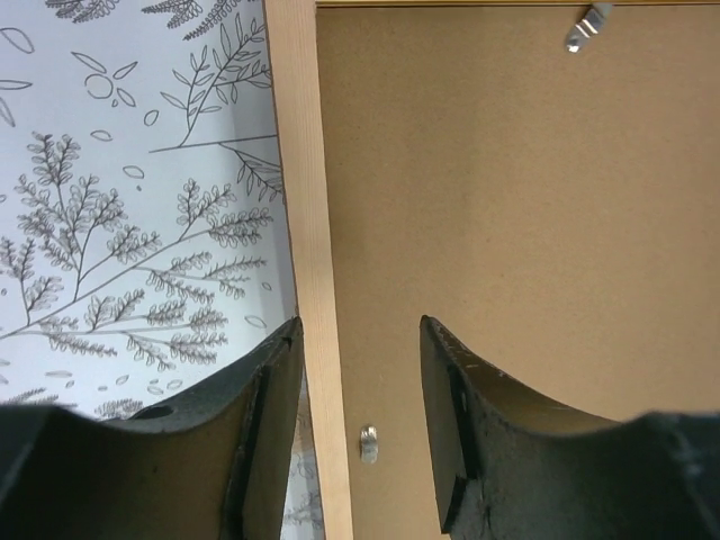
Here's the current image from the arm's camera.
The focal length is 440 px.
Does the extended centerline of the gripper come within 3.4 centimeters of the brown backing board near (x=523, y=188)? No.
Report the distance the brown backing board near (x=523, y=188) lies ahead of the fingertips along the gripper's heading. 7.0 centimeters.
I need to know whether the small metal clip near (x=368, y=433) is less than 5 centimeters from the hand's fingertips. No.
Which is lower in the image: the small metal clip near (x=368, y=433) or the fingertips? The small metal clip near (x=368, y=433).
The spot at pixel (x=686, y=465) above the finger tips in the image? No.
